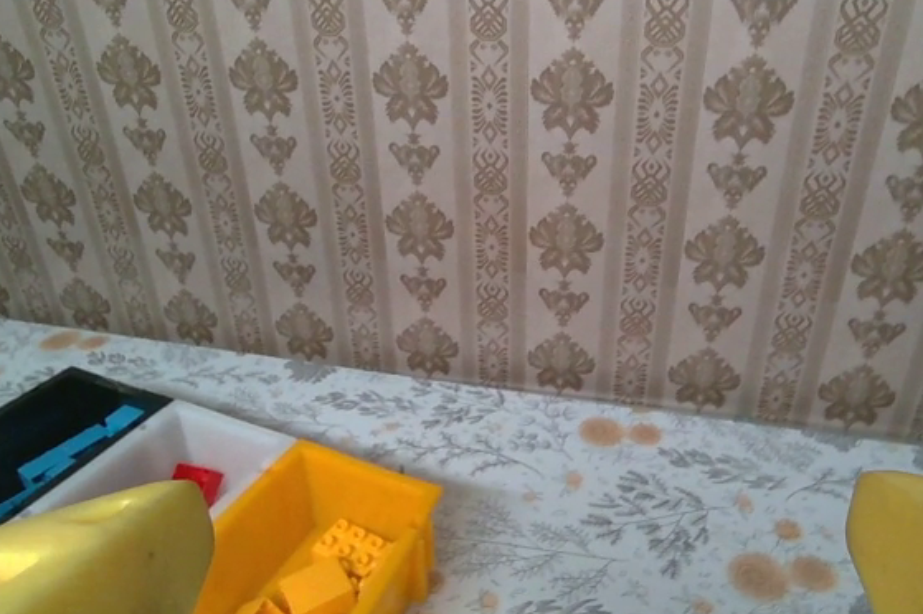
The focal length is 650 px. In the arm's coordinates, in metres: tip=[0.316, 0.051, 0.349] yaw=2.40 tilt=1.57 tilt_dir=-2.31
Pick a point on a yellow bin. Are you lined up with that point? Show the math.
Yellow bin: at (360, 486)
Where the gripper would land if lowered vertically: below the image
Error right in the image ≈ -0.115 m
Error up in the image ≈ 0.273 m
Image right, in the arm's axes = (cos(yaw), sin(yaw)) = (cos(2.40), sin(2.40)) = (-0.737, 0.675)
Image up, in the arm's axes = (-sin(yaw), cos(yaw)) = (-0.675, -0.737)
Move = error right * image right + error up * image up = -0.115 * (-0.737, 0.675) + 0.273 * (-0.675, -0.737) = (-0.100, -0.279) m
Target = tip + move = (0.316, 0.051) + (-0.100, -0.279) = (0.216, -0.228) m
Distance to move = sqrt((-0.100)^2 + (-0.279)^2) = 0.296 m
Lined up (within 0.02 m)? 0.296 >= 0.02, so no
